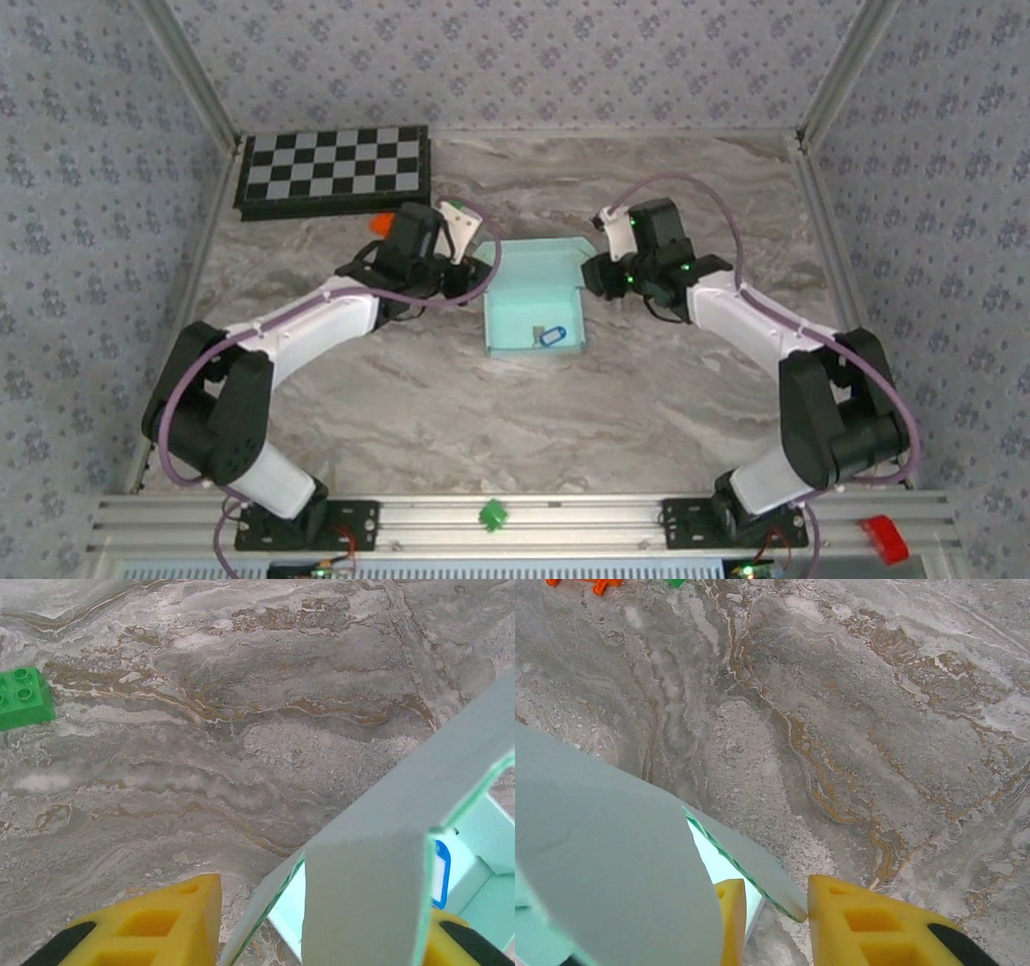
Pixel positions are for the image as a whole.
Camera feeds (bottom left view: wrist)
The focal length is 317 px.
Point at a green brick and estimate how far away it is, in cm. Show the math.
Pixel: (24, 697)
Edges: (18, 667), (28, 724)
Span in pixels = sqrt((28 - 18)^2 + (724 - 667)^2) = 58 px
Actual span: about 3.7 cm
Distance from the camera = focal length * actual span / span in pixels = 317 * 3.7 / 58 = 20.2 cm
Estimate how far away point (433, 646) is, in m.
0.303
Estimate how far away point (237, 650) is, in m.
0.267
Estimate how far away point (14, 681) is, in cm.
20.7
